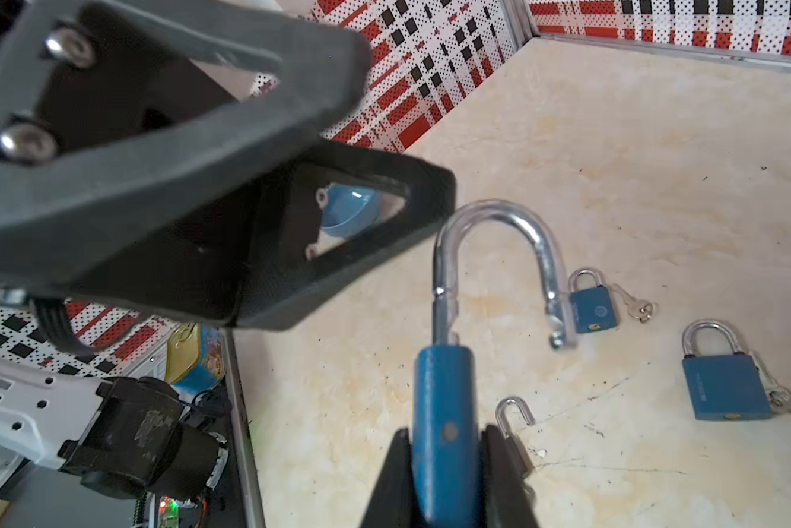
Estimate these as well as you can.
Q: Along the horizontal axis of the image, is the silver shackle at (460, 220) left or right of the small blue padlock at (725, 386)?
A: Left
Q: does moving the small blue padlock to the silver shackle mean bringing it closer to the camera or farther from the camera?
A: Closer
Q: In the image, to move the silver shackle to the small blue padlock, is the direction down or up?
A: Down
